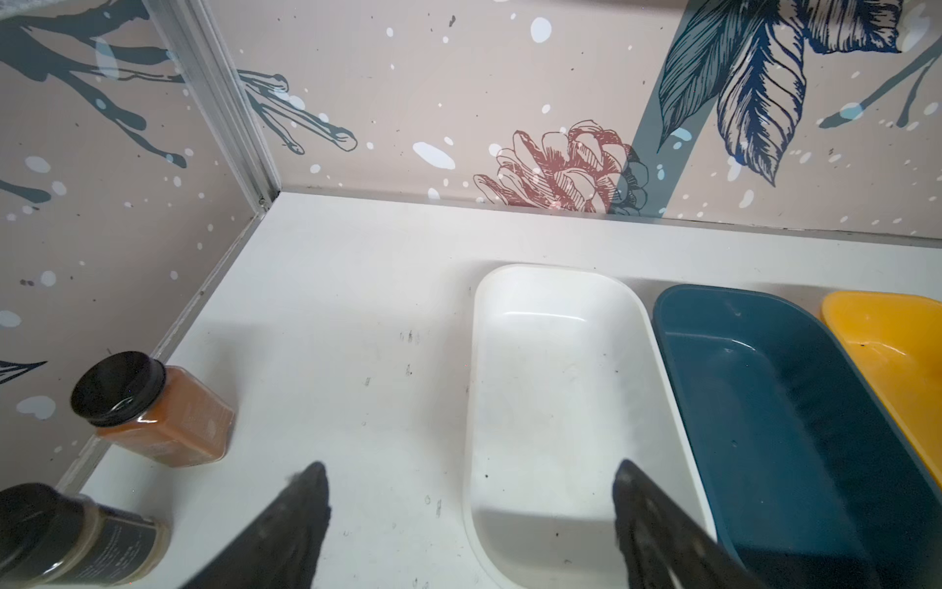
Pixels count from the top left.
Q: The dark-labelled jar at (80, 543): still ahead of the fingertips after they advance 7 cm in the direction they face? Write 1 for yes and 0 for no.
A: 0
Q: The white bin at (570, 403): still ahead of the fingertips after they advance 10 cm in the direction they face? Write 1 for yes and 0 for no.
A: 1
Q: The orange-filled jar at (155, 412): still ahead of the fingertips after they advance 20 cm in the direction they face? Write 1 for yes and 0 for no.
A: 0
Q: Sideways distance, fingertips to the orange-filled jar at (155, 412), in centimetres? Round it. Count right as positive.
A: -20
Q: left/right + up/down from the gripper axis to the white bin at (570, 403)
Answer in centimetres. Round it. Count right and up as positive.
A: [10, -15]
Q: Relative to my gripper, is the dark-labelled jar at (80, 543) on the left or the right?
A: left
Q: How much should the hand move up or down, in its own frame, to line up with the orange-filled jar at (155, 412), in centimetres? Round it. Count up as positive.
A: -8
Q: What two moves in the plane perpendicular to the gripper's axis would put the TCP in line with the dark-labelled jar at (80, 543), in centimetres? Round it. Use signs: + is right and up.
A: [-22, -11]
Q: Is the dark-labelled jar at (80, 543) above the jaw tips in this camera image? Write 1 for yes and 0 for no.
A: 0
